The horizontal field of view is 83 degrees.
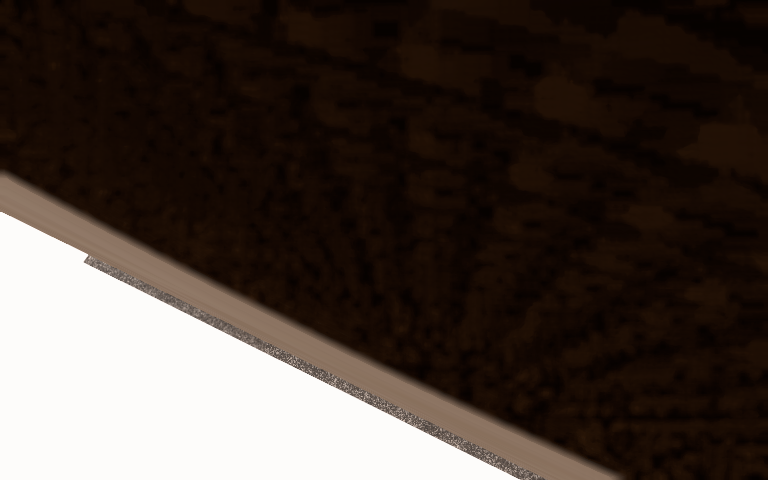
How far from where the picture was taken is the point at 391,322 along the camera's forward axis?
2.081ft

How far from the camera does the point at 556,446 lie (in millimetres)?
1352

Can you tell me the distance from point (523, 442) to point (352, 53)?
15.5cm

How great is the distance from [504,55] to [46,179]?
1117 mm

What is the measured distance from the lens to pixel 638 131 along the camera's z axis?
13.1 cm

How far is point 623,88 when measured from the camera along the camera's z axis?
12.0 centimetres

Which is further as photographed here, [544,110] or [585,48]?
[544,110]

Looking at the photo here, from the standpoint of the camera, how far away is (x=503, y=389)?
0.745 meters

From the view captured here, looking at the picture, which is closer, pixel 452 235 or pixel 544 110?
pixel 544 110

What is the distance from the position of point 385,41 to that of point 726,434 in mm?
456

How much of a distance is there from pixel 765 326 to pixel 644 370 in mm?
144

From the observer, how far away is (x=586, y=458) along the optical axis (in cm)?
126.2

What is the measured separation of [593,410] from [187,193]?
559 mm

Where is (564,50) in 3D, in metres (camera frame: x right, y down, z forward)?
(0.049, -0.051, 0.117)

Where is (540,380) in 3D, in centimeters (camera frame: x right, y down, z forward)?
(19.3, 17.3, 53.5)

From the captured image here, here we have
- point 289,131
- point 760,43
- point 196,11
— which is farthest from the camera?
point 289,131

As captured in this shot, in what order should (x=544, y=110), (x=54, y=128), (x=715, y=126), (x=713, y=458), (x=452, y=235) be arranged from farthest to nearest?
(x=713, y=458) > (x=54, y=128) > (x=452, y=235) > (x=544, y=110) > (x=715, y=126)

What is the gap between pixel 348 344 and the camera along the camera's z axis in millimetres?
1353

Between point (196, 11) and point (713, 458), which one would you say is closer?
point (196, 11)

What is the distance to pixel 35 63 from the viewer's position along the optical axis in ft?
1.020

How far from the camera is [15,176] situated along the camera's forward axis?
120.5cm

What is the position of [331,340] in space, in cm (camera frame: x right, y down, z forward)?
(-18.5, 35.4, 152.8)

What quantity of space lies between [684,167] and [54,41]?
1.093ft
